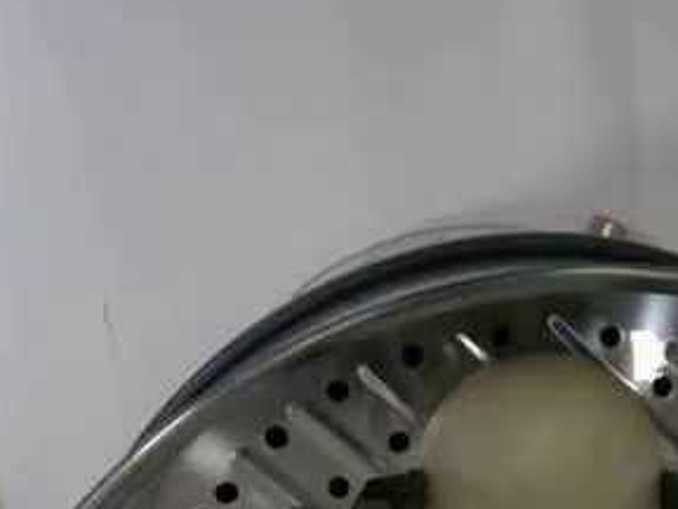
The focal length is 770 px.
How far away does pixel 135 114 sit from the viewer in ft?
1.237

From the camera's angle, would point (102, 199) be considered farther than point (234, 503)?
Yes

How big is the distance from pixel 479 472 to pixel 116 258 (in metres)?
0.225

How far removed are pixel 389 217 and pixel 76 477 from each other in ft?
0.632

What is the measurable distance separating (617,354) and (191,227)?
8.56 inches

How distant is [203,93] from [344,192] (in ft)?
0.249

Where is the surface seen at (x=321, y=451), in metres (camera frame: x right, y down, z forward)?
(-0.005, 0.060, 0.237)

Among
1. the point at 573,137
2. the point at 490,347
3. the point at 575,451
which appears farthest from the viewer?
the point at 573,137

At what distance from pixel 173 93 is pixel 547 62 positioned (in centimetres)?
17.3

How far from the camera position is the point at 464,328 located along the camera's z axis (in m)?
0.231

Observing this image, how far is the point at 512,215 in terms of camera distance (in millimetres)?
370

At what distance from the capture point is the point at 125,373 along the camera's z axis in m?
0.387

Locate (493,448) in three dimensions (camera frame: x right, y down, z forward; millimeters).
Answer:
(44, 56, 216)

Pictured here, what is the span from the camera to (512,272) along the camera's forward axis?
16.7 centimetres

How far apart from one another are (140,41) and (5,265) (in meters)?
0.117

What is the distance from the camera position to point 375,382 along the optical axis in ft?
0.767

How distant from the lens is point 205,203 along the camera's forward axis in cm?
37.9

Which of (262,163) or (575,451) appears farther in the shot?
(262,163)

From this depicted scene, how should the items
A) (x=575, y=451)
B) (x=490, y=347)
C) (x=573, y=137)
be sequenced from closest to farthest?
(x=575, y=451), (x=490, y=347), (x=573, y=137)

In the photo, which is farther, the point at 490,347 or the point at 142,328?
the point at 142,328

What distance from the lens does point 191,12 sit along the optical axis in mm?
372

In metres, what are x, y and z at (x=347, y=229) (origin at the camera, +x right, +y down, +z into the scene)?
(0.005, -0.011, 0.374)

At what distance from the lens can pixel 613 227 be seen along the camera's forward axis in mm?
367
